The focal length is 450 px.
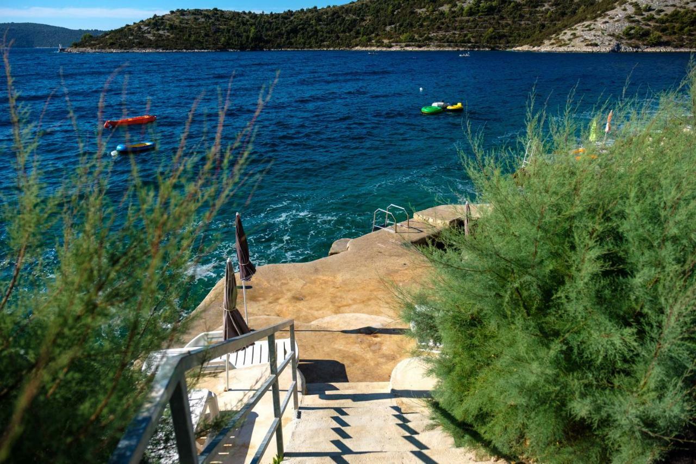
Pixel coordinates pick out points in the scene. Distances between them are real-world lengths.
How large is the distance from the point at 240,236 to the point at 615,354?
5952mm

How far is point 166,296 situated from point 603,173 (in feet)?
11.7

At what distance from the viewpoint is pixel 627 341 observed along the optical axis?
9.88 feet

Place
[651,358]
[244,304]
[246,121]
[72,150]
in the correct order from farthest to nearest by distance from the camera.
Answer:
[246,121] > [72,150] > [244,304] > [651,358]

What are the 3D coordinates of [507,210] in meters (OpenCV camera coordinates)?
(1.43, -0.20, 4.03)

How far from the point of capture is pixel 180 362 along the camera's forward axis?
1477mm

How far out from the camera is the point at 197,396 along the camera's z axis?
488cm

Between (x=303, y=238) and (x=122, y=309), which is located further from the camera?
(x=303, y=238)

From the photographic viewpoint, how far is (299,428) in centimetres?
438

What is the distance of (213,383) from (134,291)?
4.98 meters

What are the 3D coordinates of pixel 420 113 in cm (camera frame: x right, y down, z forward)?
(606, -993, 3778)

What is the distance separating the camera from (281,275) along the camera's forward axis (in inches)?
416

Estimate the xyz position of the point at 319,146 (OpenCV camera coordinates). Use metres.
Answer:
(-1.81, -5.42, 28.53)

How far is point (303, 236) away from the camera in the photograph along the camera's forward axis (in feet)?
53.9

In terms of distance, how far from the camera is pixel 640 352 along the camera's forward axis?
2.99m

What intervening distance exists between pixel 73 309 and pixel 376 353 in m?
6.62

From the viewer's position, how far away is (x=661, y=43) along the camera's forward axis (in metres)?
79.2

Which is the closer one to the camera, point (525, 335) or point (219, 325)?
point (525, 335)

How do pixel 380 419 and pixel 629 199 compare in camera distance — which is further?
pixel 380 419

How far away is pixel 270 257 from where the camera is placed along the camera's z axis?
49.2ft

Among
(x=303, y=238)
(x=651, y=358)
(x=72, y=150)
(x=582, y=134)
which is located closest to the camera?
(x=651, y=358)

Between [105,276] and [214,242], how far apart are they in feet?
2.57

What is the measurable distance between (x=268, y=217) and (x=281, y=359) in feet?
38.9
